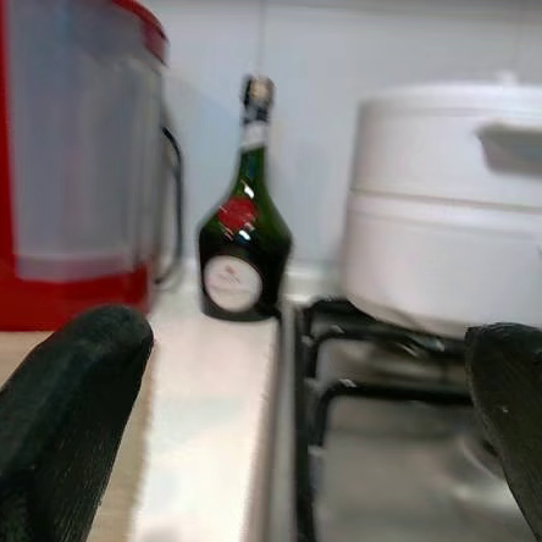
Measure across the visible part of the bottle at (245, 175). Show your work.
Real span ≈ 22.8 cm
Opposite edges: (245, 86), (245, 320)
Span in the image = 320 - 86 = 234 px
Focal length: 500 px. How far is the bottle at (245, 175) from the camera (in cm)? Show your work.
Distance = focal length * real span / span in the image = 500 * 22.8 / 234 = 48.7 cm
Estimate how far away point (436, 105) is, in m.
0.336
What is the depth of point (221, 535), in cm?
19.8
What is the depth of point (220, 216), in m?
0.486
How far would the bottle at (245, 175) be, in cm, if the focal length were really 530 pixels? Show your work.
Distance = focal length * real span / span in the image = 530 * 22.8 / 234 = 51.6 cm
